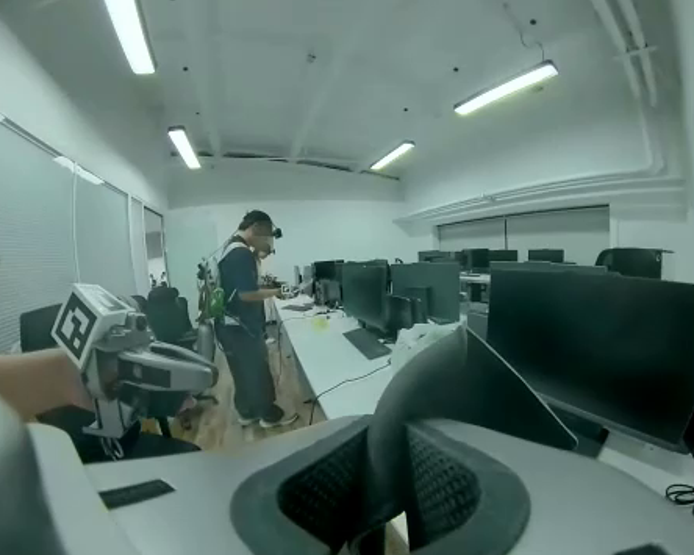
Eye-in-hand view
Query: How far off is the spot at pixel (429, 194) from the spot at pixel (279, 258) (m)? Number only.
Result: 3.23
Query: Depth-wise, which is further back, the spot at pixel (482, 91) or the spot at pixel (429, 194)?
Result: spot at pixel (429, 194)
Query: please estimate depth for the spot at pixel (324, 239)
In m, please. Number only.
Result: 4.88
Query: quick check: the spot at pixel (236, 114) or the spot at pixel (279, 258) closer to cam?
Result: spot at pixel (236, 114)
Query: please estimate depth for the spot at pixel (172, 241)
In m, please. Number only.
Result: 3.93
